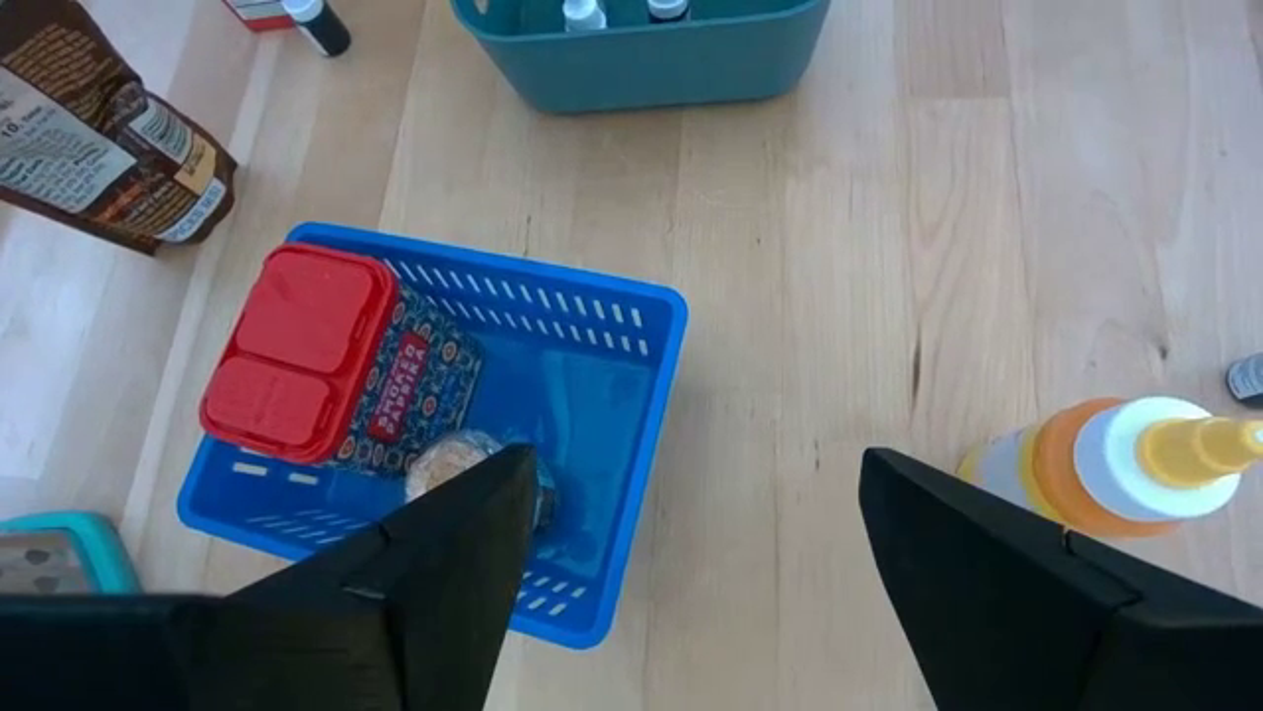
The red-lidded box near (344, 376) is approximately 87 millimeters in width.
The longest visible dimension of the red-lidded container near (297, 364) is 64 millimeters.
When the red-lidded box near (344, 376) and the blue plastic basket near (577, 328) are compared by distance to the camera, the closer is the red-lidded box.
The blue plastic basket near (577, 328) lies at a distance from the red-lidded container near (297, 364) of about 98 millimeters.
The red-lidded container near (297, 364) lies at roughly 190 millimeters from the camera.
